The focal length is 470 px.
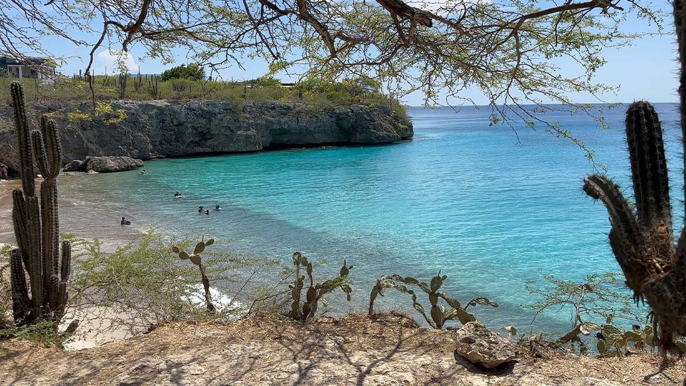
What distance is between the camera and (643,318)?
718 centimetres

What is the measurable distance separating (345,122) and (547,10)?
37.8m

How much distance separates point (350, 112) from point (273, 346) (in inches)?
1462

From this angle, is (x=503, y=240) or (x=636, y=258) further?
(x=503, y=240)

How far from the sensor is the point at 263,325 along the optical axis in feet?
14.6

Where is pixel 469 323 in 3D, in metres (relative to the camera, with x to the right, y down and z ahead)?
(1.00, 1.03, 3.77)

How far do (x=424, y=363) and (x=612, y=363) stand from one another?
1400 millimetres

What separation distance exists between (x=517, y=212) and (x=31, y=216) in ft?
49.2

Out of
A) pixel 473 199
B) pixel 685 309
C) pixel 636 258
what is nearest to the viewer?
pixel 685 309

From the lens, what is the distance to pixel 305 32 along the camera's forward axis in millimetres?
4950

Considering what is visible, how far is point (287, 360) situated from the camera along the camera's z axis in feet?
11.7

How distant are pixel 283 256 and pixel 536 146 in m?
35.9

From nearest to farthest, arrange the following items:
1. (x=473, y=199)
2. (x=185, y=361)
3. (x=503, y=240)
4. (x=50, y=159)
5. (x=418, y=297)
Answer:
(x=185, y=361), (x=50, y=159), (x=418, y=297), (x=503, y=240), (x=473, y=199)

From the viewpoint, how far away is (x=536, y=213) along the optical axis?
16344 millimetres

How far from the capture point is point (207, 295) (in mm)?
5170

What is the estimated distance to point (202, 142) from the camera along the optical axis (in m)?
35.9

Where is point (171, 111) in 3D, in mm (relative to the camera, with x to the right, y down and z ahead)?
(-12144, -5743, 33622)

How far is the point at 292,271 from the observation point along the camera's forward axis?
5.12 m

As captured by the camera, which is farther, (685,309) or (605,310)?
(605,310)

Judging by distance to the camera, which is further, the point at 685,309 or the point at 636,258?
the point at 636,258

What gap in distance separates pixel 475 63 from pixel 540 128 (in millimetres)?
55758

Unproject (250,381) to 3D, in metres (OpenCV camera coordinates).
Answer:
(-0.63, 1.29, 3.25)

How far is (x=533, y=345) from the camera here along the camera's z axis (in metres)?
3.72
